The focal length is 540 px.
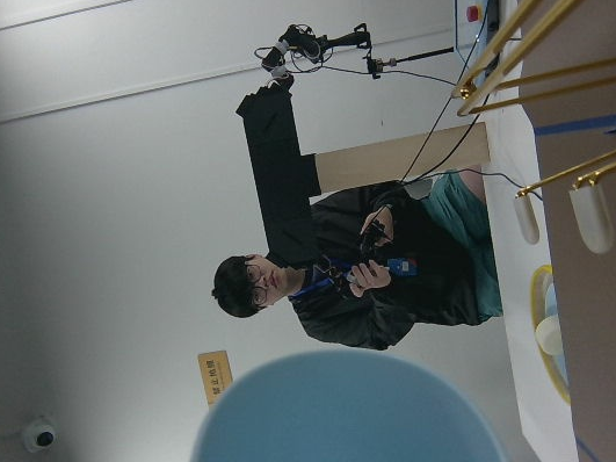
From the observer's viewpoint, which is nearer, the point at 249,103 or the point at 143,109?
the point at 249,103

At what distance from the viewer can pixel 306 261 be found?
4.248 ft

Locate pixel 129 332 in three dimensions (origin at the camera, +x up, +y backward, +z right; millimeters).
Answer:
(-510, -2686, -897)

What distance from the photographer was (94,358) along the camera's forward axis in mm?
2717

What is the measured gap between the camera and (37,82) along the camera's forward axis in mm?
2578

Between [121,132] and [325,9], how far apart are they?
111.6 centimetres

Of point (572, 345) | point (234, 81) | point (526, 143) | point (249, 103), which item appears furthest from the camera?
point (234, 81)

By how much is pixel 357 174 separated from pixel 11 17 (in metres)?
2.190

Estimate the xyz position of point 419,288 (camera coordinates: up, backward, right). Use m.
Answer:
(-0.172, -1.607, 0.332)

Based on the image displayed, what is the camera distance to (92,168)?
8.558 ft

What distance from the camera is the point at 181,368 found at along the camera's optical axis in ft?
8.810

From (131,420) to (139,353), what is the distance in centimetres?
36.5

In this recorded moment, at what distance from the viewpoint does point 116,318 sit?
268.4 cm

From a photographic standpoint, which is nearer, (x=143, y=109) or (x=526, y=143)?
(x=526, y=143)

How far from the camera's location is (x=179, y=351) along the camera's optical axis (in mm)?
2676

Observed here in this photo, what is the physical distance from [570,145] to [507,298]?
82.4 centimetres

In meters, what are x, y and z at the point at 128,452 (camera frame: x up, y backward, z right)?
(-1.147, -2.760, -0.933)

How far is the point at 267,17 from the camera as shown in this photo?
8.143ft

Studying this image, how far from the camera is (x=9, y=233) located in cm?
268.1

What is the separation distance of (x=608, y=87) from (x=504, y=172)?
2.289 ft

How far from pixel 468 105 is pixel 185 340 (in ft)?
8.391

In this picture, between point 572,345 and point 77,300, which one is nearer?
point 572,345

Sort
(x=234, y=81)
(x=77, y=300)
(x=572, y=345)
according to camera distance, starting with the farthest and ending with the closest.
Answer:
(x=77, y=300)
(x=234, y=81)
(x=572, y=345)
